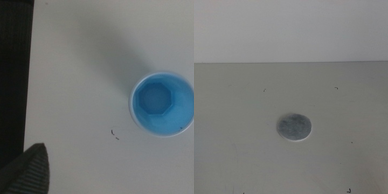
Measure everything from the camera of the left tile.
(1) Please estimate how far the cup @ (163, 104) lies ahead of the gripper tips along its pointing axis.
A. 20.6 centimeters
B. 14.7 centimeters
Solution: A
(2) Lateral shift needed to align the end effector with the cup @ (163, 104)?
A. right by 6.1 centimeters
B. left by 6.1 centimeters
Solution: A
